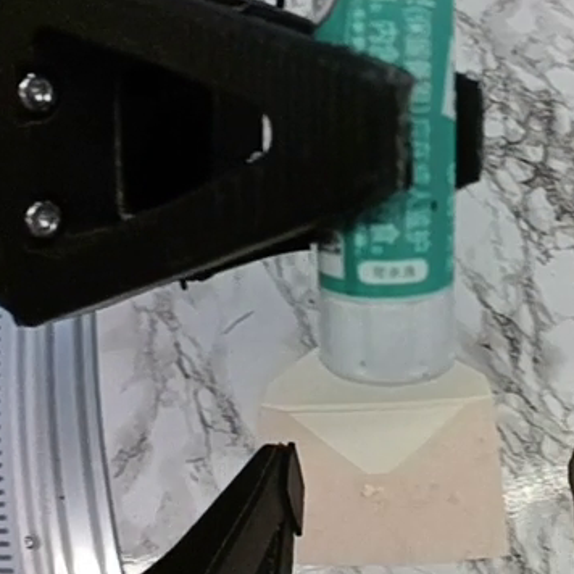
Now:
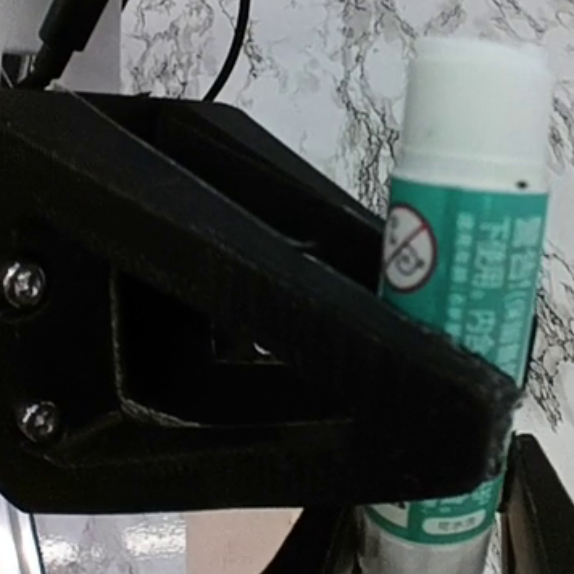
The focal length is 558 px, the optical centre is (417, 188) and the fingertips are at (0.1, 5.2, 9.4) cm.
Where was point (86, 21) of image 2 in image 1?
out of view
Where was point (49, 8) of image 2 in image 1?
out of view
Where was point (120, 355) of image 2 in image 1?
[121, 174]
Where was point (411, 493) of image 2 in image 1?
[325, 203]
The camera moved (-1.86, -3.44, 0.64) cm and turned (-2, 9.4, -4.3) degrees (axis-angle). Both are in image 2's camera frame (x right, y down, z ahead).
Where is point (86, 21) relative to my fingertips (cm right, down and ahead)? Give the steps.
In image 1: out of view, so can't triangulate
Depth ≈ 8.8 cm
Right of the camera ≈ -6.2 cm
Down from the camera ≈ -3.1 cm
From the fingertips = (right, down, depth) − fingertips = (-6.2, -3.1, 8.8) − (0.1, 5.2, 9.4) = (-6.3, -8.3, -0.6) cm
Between the fingers? no
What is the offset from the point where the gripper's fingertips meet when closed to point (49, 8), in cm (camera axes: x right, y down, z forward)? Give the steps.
In image 1: out of view, so can't triangulate
Depth ≈ 8.4 cm
Right of the camera ≈ -6.9 cm
Down from the camera ≈ -3.3 cm
From the fingertips = (right, down, depth) − fingertips = (-6.9, -3.3, 8.4) − (0.1, 5.2, 9.4) = (-7.0, -8.5, -1.0) cm
Between the fingers? no
